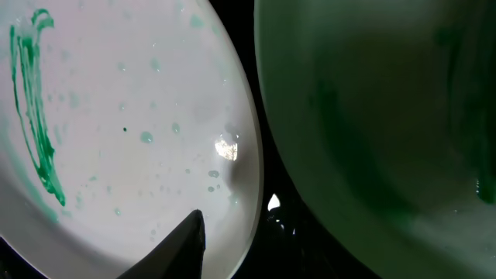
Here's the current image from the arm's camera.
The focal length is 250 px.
the white plate at <142, 70> distance (gripper tips) (cm)	7
